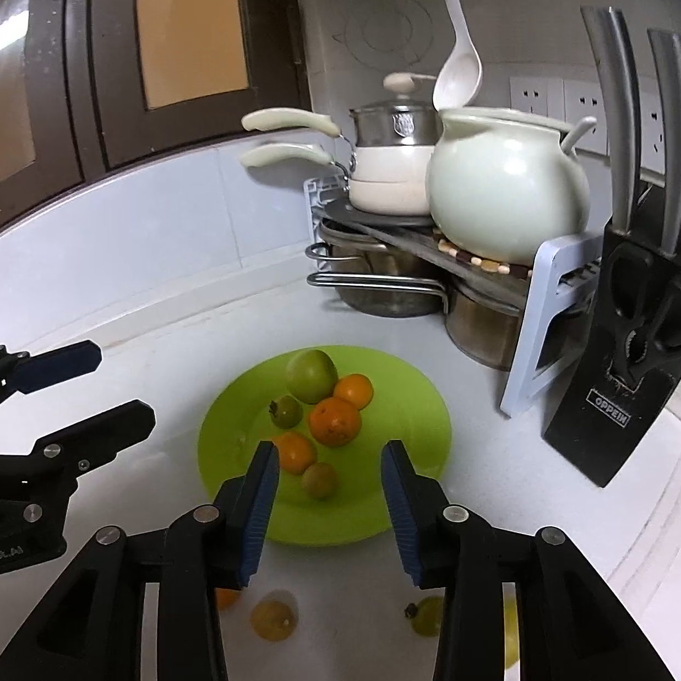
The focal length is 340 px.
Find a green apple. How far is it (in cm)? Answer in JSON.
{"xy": [311, 375], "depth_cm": 30.7}
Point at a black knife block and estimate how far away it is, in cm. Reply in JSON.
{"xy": [586, 439], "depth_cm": 21.7}
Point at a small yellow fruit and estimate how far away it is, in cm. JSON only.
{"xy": [272, 620], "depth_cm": 15.8}
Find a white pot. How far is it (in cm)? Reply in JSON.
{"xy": [506, 189], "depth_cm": 20.2}
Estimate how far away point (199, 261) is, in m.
0.494
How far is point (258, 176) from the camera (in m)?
0.459
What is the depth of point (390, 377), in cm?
33.3
